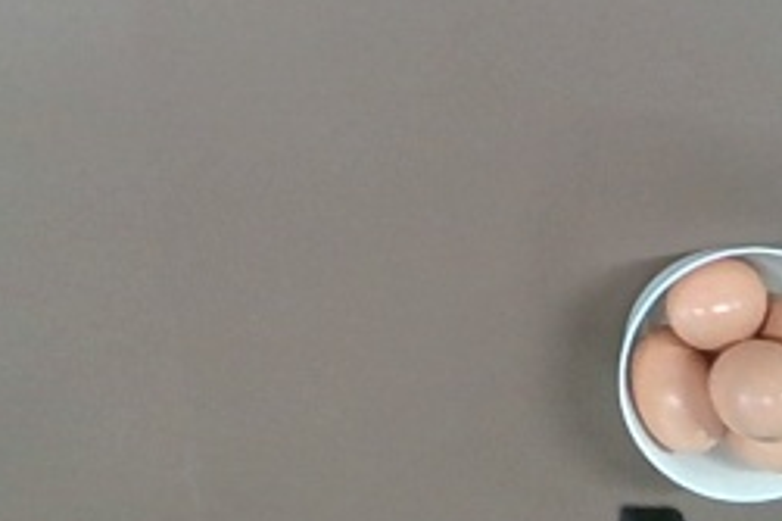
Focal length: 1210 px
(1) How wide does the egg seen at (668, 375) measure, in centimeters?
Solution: 3.4 centimeters
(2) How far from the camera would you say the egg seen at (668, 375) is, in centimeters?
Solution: 54.0 centimeters
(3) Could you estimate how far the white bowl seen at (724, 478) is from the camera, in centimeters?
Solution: 54.1 centimeters
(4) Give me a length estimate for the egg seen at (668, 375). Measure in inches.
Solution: 2.1 inches
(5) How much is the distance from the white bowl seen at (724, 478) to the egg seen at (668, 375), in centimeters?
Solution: 5.4 centimeters
